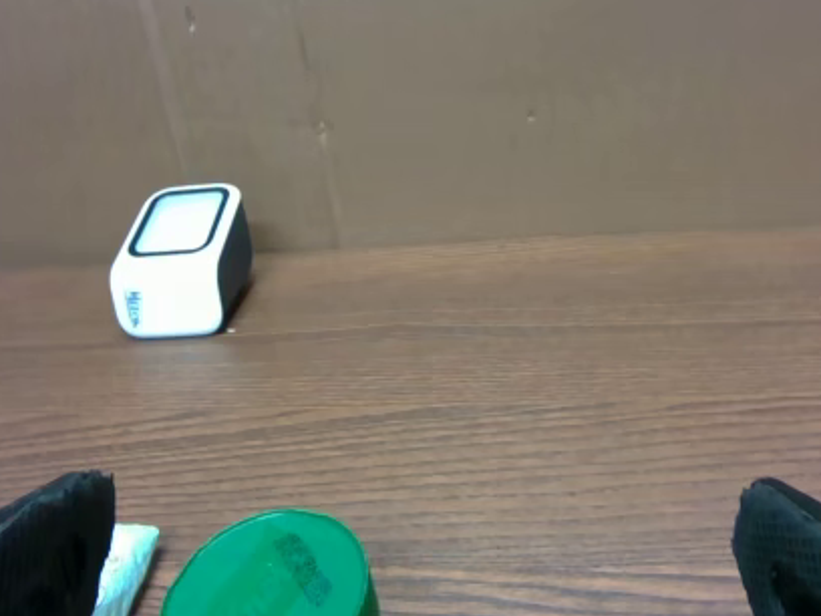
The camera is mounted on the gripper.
1. Determine the lateral and vertical displacement of the end effector required to align it with the green-lidded jar in the tool frame. Use a full sentence.
The move is 4.9 cm to the left and 10.5 cm down.
2. Tool tip moves 10 cm along its heading. Still short of the green-lidded jar afterwards?
Nope
